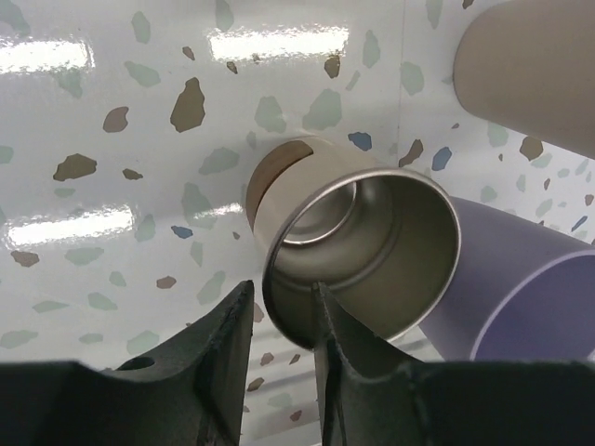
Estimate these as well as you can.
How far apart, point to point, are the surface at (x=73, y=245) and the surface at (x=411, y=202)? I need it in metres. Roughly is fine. 0.16
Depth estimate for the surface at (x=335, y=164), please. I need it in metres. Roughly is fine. 0.12
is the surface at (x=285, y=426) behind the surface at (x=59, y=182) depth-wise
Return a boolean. True
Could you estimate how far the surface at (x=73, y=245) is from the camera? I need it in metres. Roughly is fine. 0.18
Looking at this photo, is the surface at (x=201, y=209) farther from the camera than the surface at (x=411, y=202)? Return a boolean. True
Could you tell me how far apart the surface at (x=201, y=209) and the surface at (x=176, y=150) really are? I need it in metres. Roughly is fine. 0.03
